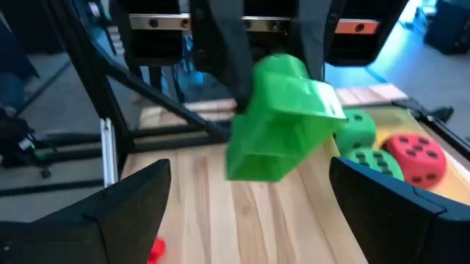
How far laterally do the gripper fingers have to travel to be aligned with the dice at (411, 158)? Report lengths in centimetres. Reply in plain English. The left-right offset of the dice at (411, 158) with respect to the end effector is 28.8 centimetres right.
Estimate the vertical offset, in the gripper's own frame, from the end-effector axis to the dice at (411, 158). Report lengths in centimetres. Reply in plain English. The up/down move of the end effector in its own frame that lines it up with the dice at (411, 158) is 12.8 centimetres down.
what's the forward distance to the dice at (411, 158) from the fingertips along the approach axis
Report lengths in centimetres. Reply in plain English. Moving straight along its axis, the tool tip reaches the level of the dice at (411, 158) after 26.1 centimetres.
